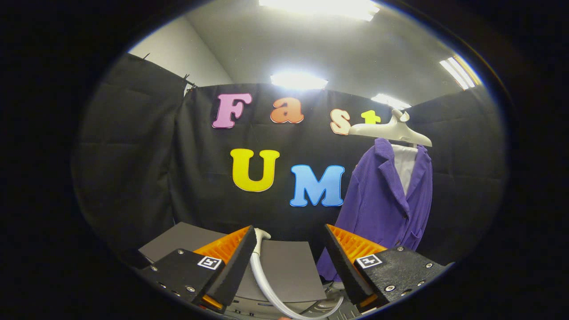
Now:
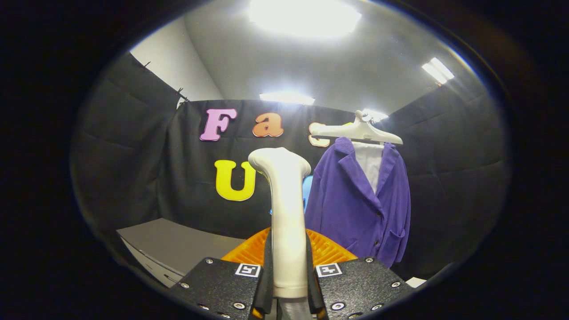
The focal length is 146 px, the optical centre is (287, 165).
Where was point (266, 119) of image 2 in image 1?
[285, 104]
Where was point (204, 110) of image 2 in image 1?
[215, 96]
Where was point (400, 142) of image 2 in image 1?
[429, 144]
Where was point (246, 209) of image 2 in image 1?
[266, 199]
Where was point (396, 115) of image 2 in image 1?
[419, 108]
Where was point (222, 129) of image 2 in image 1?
[236, 115]
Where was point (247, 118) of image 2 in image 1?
[263, 102]
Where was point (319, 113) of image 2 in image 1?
[340, 99]
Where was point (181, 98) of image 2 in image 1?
[188, 84]
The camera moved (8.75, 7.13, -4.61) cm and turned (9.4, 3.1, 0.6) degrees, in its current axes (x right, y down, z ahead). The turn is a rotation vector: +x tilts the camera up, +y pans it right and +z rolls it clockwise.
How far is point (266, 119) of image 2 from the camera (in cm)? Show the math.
Same point in image 1: (285, 104)
Lens distortion: too large to triangulate
Depth ≈ 106.1 cm
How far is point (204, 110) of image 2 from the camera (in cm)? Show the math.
Same point in image 1: (215, 96)
Lens distortion: too large to triangulate
Depth ≈ 93.3 cm
